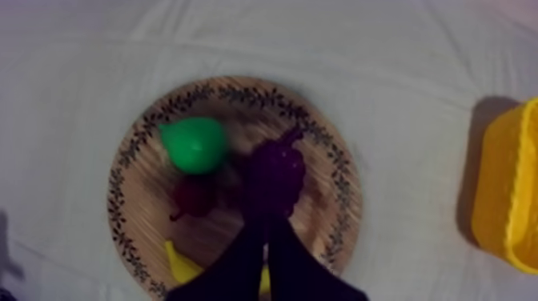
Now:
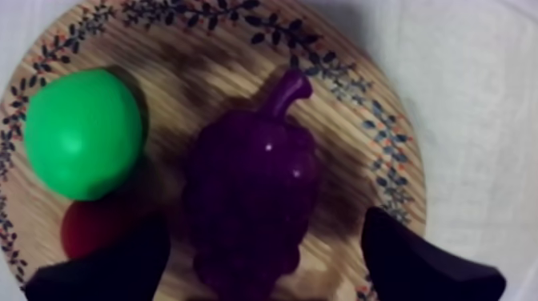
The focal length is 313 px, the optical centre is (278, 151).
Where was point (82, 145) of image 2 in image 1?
[202, 147]
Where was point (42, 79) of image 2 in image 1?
[167, 116]
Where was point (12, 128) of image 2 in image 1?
[140, 138]
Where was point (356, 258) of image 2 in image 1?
[324, 224]
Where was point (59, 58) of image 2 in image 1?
[179, 107]
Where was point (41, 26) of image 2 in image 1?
[166, 88]
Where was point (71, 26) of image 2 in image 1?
[188, 92]
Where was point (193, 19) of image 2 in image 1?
[253, 101]
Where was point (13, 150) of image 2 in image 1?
[138, 150]
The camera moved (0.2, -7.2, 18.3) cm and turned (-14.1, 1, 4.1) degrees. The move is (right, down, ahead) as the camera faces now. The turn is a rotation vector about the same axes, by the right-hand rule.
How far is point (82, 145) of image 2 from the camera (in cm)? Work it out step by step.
Match in image 1: (202, 147)
Lens distortion: too large to triangulate
Depth ≈ 11.4 cm
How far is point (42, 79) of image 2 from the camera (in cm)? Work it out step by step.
Match in image 1: (167, 116)
Lens distortion: too large to triangulate
Depth ≈ 14.9 cm
